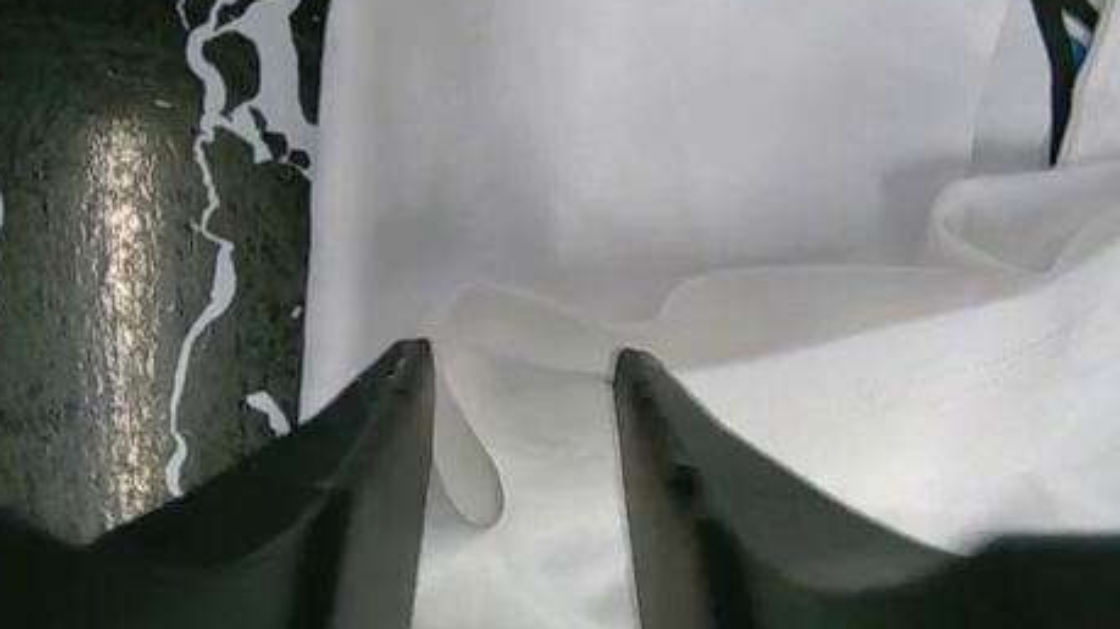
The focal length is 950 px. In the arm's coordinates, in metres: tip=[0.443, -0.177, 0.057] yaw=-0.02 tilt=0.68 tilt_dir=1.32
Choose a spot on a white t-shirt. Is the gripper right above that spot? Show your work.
White t-shirt: at (689, 40)
Where the gripper would land: (501, 325)
Gap right in the image ~ 0.036 m
Gap up in the image ~ 0.052 m
Image right, in the arm's axes = (cos(yaw), sin(yaw)) = (cos(-0.02), sin(-0.02)) = (1.000, -0.020)
Image up, in the arm's axes = (-sin(yaw), cos(yaw)) = (0.020, 1.000)
Move = gap right * image right + gap up * image up = 0.036 * (1.000, -0.020) + 0.052 * (0.020, 1.000) = (0.037, 0.051) m
Target = tip + move = (0.443, -0.177) + (0.037, 0.051) = (0.480, -0.126) m
Length of the move = sqrt(0.037**2 + 0.051**2) = 0.063 m
Lined up (within 0.02 m)? 0.063 >= 0.02, so no
